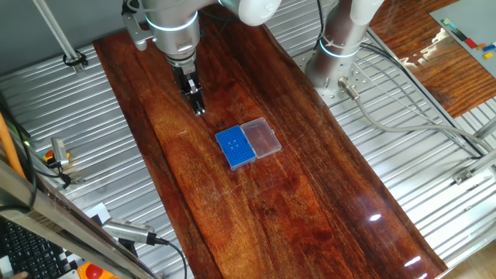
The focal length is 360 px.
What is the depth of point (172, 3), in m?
0.63
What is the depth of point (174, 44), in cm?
71.5
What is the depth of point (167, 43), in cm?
71.3
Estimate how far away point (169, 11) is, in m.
0.64
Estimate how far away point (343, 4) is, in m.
0.93
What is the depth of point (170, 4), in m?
0.63
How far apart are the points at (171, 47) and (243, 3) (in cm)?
19.0
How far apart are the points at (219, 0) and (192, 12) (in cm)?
5.9
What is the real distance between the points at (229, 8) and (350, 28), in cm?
45.9
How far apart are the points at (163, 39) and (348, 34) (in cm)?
54.3
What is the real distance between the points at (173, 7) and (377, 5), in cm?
56.0
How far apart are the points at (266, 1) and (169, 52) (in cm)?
23.4
